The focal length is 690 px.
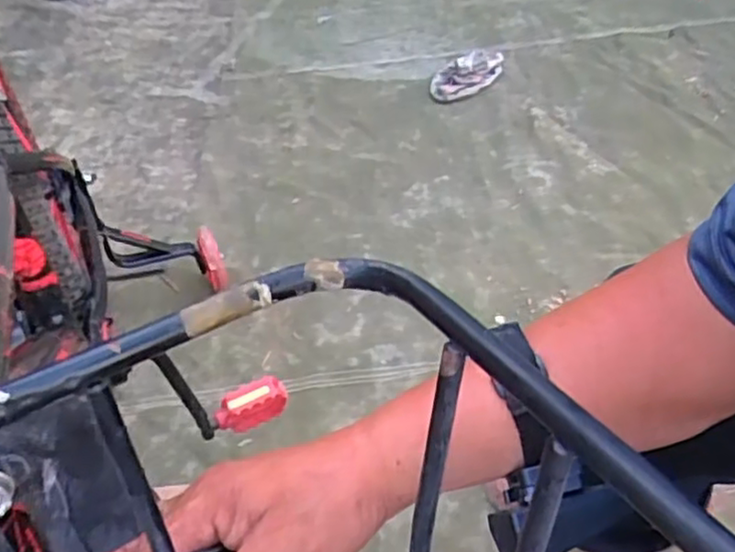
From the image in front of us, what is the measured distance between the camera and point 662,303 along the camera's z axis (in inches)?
13.17

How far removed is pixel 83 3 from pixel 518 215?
4.564 ft

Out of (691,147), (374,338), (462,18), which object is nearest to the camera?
(374,338)

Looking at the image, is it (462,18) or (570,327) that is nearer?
(570,327)

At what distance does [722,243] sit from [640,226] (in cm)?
86.2

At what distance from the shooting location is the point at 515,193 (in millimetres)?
1236

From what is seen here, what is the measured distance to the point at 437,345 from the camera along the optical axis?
1.00 m

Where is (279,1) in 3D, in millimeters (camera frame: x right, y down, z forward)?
(-224, -711, 1835)

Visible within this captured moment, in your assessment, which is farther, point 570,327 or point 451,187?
point 451,187

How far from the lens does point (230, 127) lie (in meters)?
1.49

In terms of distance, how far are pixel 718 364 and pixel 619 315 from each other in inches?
2.10

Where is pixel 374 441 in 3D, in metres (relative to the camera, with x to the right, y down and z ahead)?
(0.004, 0.083, 0.345)

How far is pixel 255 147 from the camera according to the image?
4.603ft

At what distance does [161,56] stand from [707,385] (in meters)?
1.64

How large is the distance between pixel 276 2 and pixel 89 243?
1.15 meters

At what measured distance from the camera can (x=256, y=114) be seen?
59.41 inches

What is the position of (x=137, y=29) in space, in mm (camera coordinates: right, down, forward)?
(-578, -623, 1830)

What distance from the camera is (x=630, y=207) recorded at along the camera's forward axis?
3.838 feet

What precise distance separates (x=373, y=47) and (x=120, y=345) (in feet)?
5.08

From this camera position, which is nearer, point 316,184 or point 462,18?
point 316,184

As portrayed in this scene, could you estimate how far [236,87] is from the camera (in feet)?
5.20

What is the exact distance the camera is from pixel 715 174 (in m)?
1.18

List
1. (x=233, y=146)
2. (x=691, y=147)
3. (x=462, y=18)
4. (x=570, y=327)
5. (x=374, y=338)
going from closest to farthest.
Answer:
(x=570, y=327) → (x=374, y=338) → (x=691, y=147) → (x=233, y=146) → (x=462, y=18)
